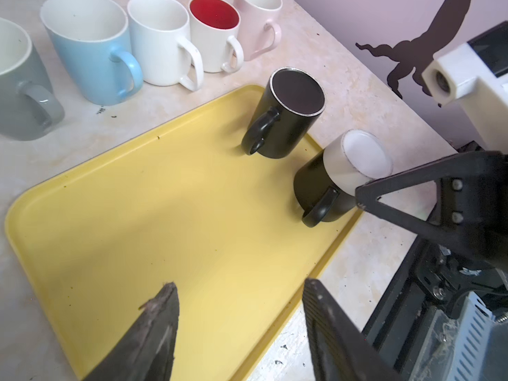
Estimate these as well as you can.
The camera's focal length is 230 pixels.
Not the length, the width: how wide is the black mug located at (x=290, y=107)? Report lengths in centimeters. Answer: Approximately 7.4 centimeters.
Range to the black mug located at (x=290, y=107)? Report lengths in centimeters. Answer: Approximately 28.0 centimeters.
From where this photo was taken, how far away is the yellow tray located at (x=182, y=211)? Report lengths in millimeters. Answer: Approximately 283 millimeters.
